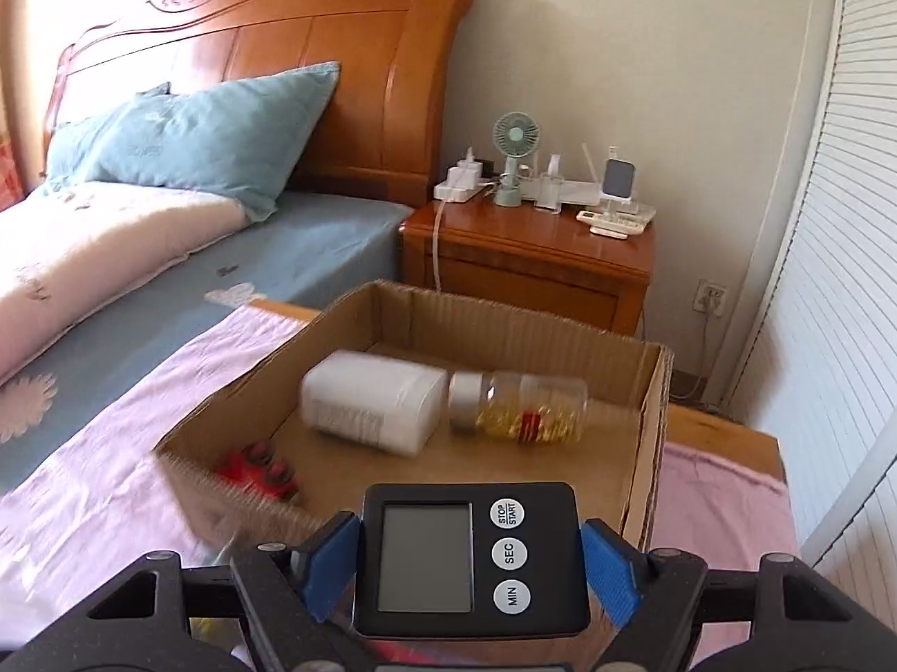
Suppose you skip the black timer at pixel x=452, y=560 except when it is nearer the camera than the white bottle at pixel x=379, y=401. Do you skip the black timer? no
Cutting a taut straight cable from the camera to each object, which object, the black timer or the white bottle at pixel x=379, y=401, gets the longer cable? the white bottle
